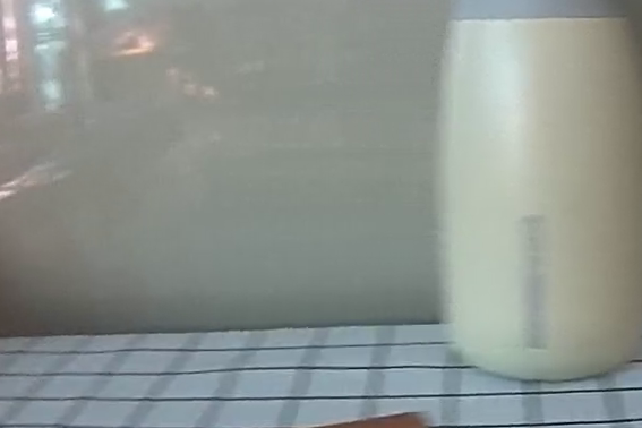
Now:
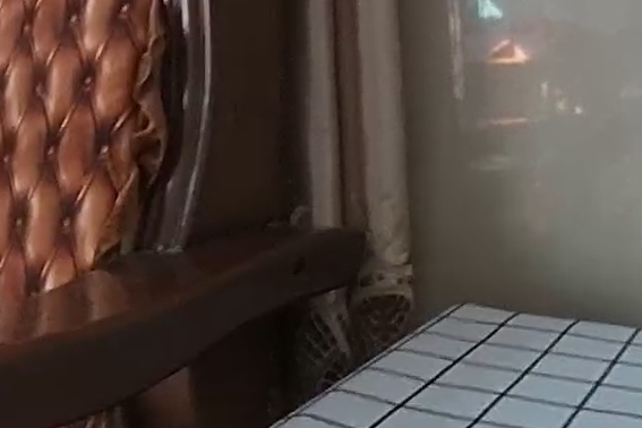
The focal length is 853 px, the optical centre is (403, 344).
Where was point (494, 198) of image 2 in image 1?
out of view
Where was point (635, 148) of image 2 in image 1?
[70, 169]
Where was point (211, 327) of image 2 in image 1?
out of view
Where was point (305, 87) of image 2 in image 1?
out of view
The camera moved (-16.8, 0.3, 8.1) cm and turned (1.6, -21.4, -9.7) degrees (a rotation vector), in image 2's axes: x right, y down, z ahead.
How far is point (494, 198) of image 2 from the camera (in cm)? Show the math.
In image 1: out of view, so can't triangulate
Estimated depth ≈ 68.3 cm
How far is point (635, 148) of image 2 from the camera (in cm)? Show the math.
In image 1: (70, 169)
Lens distortion: too large to triangulate
Estimated depth ≈ 61.8 cm
